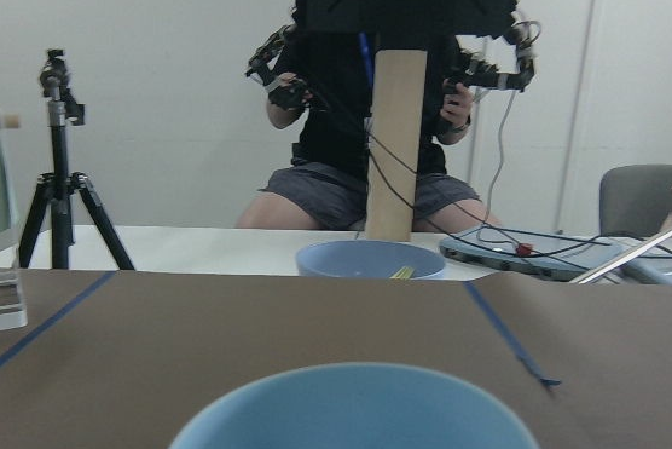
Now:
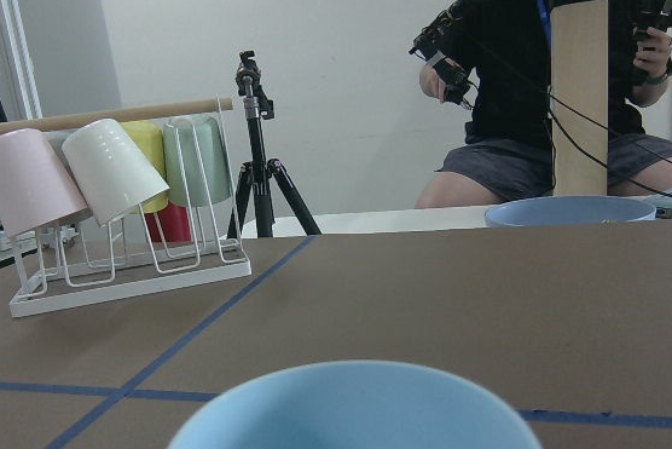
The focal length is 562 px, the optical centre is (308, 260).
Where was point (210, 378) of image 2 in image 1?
out of view
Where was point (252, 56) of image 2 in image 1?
[60, 55]
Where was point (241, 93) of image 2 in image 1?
[45, 95]
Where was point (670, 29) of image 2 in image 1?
[473, 87]
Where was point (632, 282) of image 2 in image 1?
[417, 359]
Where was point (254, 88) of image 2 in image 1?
[61, 91]
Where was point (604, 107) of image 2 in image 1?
[415, 149]
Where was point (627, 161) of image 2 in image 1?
[430, 199]
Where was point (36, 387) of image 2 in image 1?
out of view
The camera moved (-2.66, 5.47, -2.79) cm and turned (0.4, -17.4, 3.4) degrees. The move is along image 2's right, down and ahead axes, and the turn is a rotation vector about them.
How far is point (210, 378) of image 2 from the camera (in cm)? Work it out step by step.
Same point in image 1: out of view, so can't triangulate
Depth ≈ 35.0 cm
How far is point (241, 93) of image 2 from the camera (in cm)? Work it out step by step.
Same point in image 1: (45, 95)
Lens distortion: small
Without the rotation = (45, 95) rotated by (-0.4, 17.4, -3.4) degrees = (224, 123)
Shift in y = 123 − 93 = 30 px
Pixels from centre = 123 − 260 = -137 px
Depth = (focal length × move down − pixels from centre × move ahead) / shift = (562 × 5.47 − (-137) × (-2.79)) / 30 = (3074.14 − 382.23) / 30 = 2691.91 / 30 = 89.7 cm
